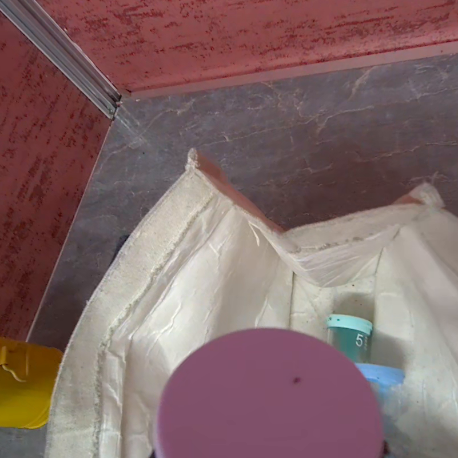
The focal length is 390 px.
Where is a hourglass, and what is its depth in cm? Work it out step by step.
Location: (269, 423)
Edge pixels: (154, 453), (383, 453)
Span in the image = 383 − 154 = 229 px
True span ≈ 4.1 cm
Distance from the camera = focal length × true span ÷ span in the image = 390 × 4.1 ÷ 229 = 7.0 cm
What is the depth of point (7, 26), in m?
0.570
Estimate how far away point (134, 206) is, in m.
0.577
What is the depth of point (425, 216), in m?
0.177
